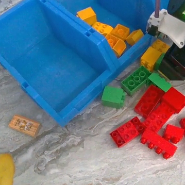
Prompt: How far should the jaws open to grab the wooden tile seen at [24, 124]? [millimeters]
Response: Around 30 mm

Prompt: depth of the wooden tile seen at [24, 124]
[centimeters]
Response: Around 40.5 cm

